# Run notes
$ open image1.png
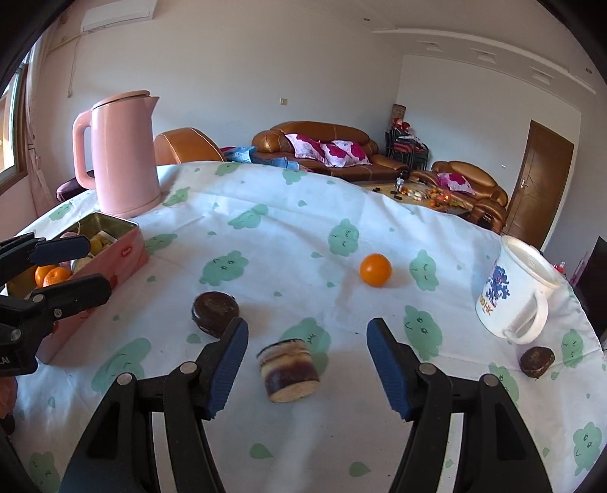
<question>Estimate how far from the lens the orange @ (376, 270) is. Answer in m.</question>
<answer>0.243</answer>
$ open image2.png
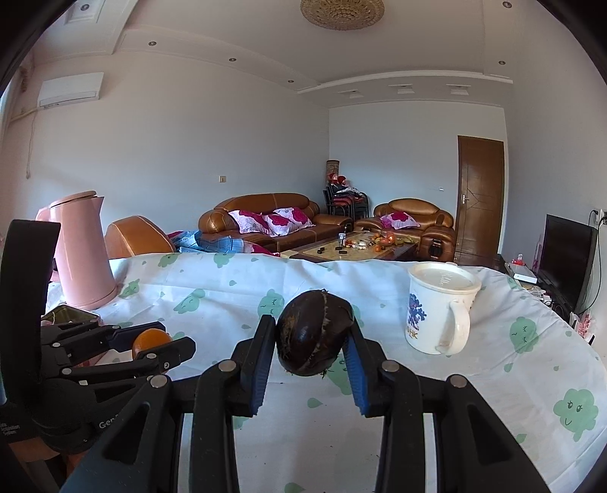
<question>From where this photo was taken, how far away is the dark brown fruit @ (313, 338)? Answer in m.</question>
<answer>0.095</answer>
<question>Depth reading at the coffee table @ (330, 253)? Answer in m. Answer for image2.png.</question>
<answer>1.802</answer>
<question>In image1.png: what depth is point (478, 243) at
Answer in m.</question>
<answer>0.285</answer>
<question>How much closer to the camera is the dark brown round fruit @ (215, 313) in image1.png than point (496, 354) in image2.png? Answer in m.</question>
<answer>0.030</answer>
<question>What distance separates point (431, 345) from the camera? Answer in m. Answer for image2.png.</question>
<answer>0.242</answer>
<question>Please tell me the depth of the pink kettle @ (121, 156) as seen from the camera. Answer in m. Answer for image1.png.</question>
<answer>0.271</answer>
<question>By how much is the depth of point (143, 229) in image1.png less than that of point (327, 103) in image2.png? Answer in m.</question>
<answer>3.655</answer>
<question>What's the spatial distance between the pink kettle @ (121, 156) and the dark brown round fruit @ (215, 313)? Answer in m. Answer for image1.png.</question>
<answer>0.340</answer>
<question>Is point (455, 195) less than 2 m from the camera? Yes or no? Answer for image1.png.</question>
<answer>no</answer>
